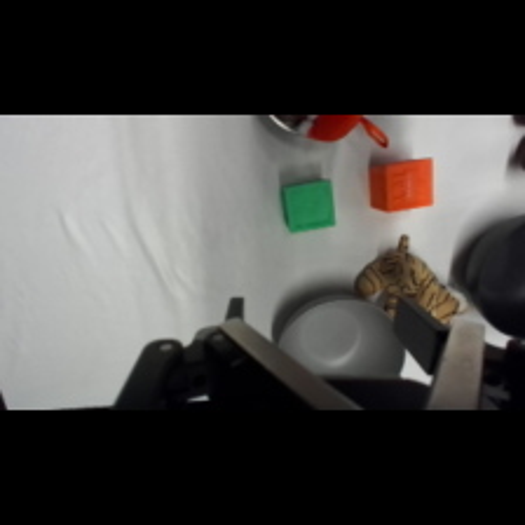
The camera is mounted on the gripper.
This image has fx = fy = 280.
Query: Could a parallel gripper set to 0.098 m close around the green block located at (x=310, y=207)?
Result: yes
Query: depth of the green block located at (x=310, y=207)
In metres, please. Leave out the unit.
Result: 0.334
